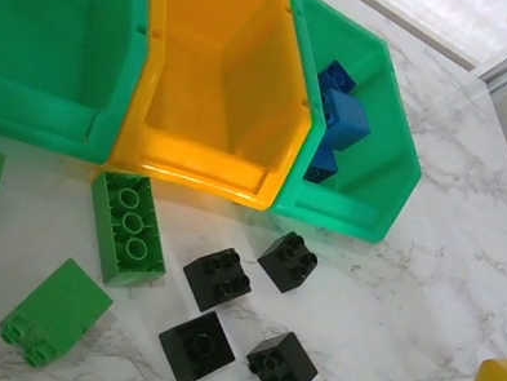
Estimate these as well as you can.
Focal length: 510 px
Someone wants to drag the orange-yellow bin at (218, 120) to the long green brick at (132, 260). Do they drag it right or left in the picture?
left
The long green brick at (132, 260) remains still. In the picture, must the orange-yellow bin at (218, 120) travel down or up to get to it?
down
From this view, does the long green brick at (132, 260) appear wider than 0.02 m? True or false?
True.
